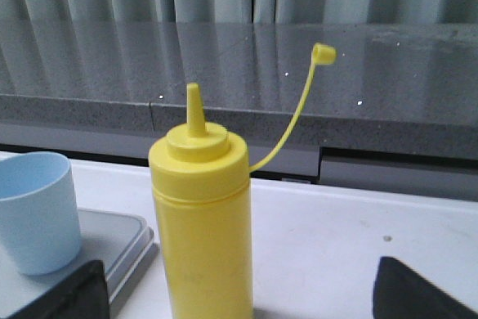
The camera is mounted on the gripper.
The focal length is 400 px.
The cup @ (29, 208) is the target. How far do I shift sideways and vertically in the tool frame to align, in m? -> Left: 0.162 meters / down: 0.056 meters
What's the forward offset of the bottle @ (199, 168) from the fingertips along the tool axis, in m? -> Roughly 0.119 meters
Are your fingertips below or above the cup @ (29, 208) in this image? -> Below
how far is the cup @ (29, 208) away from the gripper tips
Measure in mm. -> Roughly 246 millimeters
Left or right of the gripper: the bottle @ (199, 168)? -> Left
